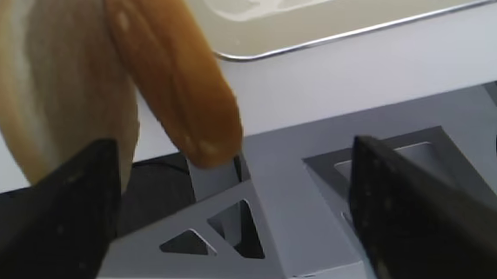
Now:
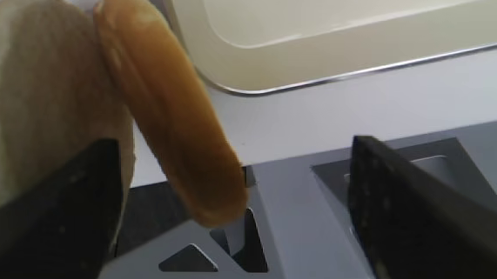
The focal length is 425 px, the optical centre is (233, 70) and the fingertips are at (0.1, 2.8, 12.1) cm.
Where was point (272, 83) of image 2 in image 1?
[262, 49]
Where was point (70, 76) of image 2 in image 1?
[82, 38]
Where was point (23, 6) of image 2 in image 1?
out of view
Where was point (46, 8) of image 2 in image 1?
out of view
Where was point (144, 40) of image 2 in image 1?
out of view
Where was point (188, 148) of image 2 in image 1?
[192, 83]
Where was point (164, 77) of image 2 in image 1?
[170, 21]
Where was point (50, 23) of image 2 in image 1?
out of view
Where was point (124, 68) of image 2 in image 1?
[131, 24]
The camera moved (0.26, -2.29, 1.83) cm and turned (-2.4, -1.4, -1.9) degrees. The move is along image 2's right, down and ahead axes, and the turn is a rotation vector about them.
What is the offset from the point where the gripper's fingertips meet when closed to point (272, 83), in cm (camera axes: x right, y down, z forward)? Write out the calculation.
In image 1: (262, 49)
Lens distortion: small
With the camera's turn undone = (262, 49) rotated by (2.4, 1.4, 1.9) degrees = (274, 32)
Shift in y = 32 − 83 = -51 px
Pixels from centre = 32 − 70 = -38 px
Depth = (focal length × move down − pixels from centre × move ahead) ÷ shift = (425 × (-2.29) − (-38) × 1.83) ÷ (-51) = (-973.25 − (-69.54)) ÷ (-51) = -903.71 ÷ (-51) = 17.7 cm
Right of the camera = (x − centre x) × depth ÷ focal length = (272 − 233) × 17.7 ÷ 425 = 1.6 cm
Down from the camera = (y − centre y) × depth ÷ focal length = (83 − 70) × 17.7 ÷ 425 = 0.5 cm
From the fingertips = (right, down, depth) − fingertips = (1.6, 0.5, 17.7) − (0.1, 2.8, 12.1) = (1.5, -2.3, 5.6) cm
Between the fingers? no
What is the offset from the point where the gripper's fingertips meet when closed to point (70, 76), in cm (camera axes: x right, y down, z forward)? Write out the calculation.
In image 1: (82, 38)
Lens distortion: small
With the camera's turn undone = (82, 38) rotated by (2.4, 1.4, 1.9) degrees = (94, 16)
Shift in y = 16 − 76 = -60 px
Pixels from centre = 16 − 70 = -54 px
Depth = (focal length × move down − pixels from centre × move ahead) ÷ shift = (425 × (-2.29) − (-54) × 1.83) ÷ (-60) = (-973.25 − (-98.82)) ÷ (-60) = -874.43 ÷ (-60) = 14.6 cm
Right of the camera = (x − centre x) × depth ÷ focal length = (70 − 233) × 14.6 ÷ 425 = -5.6 cm
Down from the camera = (y − centre y) × depth ÷ focal length = (76 − 70) × 14.6 ÷ 425 = 0.2 cm
From the fingertips = (right, down, depth) − fingertips = (-5.6, 0.2, 14.6) − (0.1, 2.8, 12.1) = (-5.7, -2.6, 2.5) cm
Between the fingers? no
